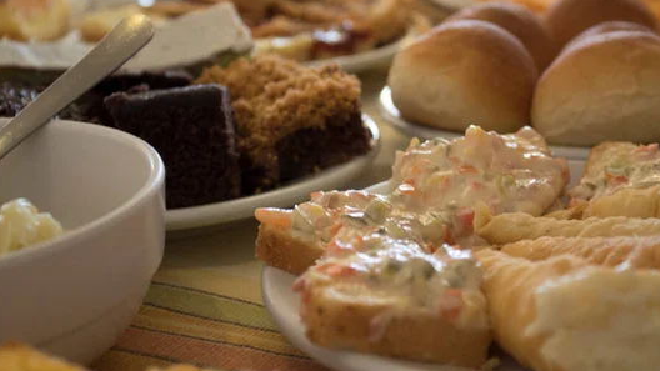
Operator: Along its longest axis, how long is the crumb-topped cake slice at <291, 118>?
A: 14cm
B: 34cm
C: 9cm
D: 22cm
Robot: C
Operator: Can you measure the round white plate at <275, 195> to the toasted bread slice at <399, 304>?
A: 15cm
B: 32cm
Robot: A
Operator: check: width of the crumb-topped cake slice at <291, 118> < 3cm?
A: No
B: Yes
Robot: A
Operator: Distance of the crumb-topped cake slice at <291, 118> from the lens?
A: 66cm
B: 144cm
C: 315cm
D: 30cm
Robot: A
